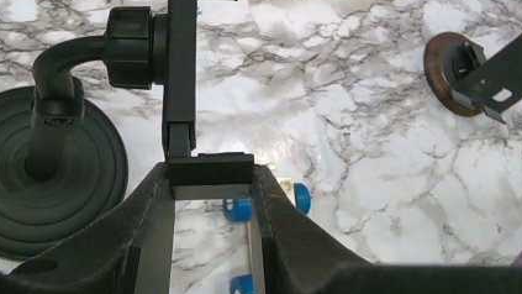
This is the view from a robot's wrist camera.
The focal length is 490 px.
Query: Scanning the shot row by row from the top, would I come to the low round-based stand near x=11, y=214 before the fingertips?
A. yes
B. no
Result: B
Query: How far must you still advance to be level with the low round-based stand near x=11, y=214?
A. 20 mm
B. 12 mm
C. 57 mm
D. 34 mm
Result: C
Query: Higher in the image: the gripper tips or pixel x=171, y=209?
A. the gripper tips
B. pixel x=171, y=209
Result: A
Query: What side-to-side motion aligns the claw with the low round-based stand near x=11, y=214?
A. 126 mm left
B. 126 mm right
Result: A
